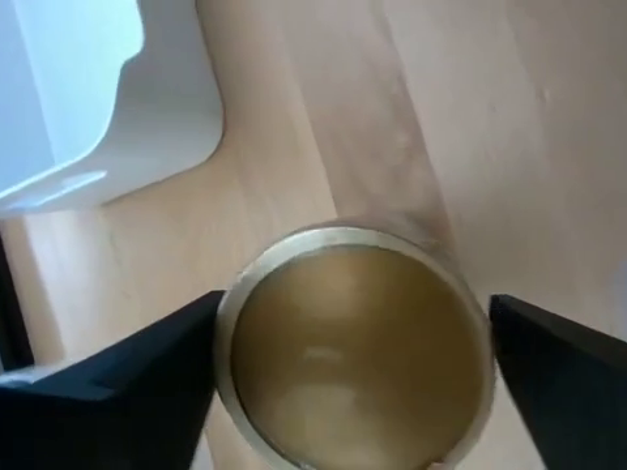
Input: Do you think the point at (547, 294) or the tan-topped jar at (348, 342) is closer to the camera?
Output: tan-topped jar at (348, 342)
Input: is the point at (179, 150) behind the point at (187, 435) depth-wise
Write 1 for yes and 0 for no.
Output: 1
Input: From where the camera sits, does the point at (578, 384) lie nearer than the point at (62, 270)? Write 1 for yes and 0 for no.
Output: 1
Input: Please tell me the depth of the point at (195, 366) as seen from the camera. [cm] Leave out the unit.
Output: 8.2
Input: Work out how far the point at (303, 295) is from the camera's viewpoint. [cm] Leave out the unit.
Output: 8.7
